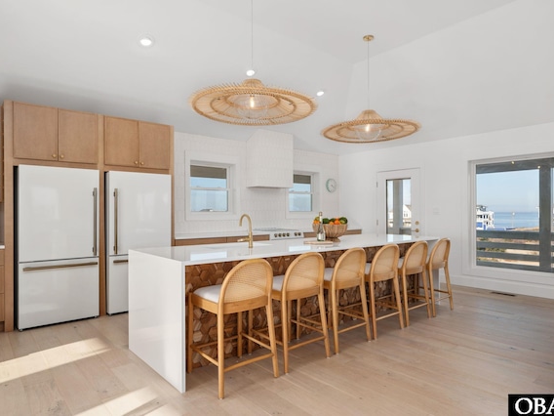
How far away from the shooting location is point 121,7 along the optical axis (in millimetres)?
3710

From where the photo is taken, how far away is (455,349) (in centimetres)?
337

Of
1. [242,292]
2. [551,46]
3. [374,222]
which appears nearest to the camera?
[242,292]

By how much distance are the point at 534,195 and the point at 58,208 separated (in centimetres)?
622

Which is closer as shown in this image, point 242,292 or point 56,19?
point 242,292

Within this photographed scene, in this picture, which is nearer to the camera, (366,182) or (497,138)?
(497,138)

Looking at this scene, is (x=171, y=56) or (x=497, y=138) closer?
(x=171, y=56)

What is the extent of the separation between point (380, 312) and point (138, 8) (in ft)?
13.8

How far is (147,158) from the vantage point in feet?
15.6

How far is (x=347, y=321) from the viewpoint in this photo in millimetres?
4204

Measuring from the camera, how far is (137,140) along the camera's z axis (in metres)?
4.66

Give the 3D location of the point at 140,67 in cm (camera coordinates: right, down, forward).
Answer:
(-157, -162, 442)

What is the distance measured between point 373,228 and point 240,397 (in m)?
5.35

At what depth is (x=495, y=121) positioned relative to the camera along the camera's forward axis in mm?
5625

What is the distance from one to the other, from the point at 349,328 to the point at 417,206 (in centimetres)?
387

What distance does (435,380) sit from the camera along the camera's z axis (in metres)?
2.74

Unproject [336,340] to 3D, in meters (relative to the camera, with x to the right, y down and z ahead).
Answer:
(0.49, 1.11, 3.24)

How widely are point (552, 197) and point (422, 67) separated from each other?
2.55 meters

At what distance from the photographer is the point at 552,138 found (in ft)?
17.3

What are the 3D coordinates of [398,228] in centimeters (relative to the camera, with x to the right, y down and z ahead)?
(218, 36, 698)

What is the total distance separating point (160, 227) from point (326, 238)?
6.78 feet

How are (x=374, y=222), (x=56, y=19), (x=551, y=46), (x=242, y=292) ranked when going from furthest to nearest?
1. (x=374, y=222)
2. (x=551, y=46)
3. (x=56, y=19)
4. (x=242, y=292)

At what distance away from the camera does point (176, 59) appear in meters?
4.46
